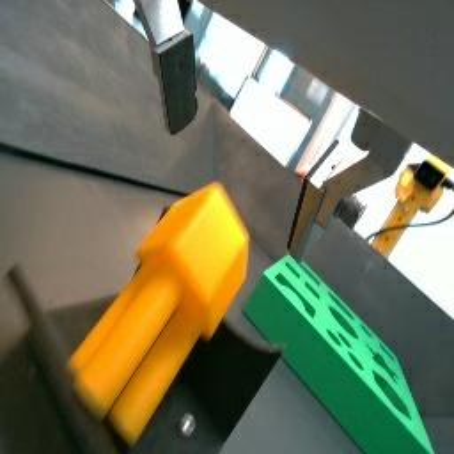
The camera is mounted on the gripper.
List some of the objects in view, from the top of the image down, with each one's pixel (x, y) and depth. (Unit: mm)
orange plastic block: [192, 266], 143 mm
green block with holes: [355, 376], 311 mm
black metal holder: [220, 376], 193 mm

